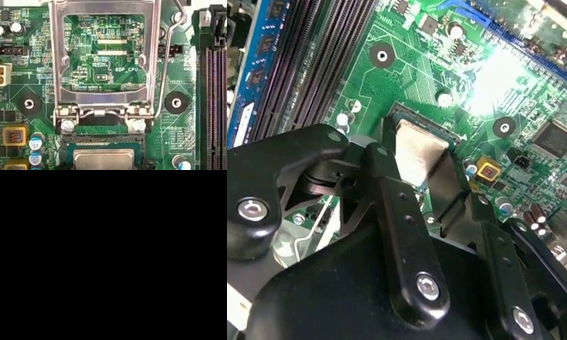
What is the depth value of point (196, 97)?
around 17.1 centimeters

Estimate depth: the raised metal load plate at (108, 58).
around 16.4 centimeters

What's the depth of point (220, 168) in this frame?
around 17.2 centimeters

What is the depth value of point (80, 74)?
around 16.3 centimeters

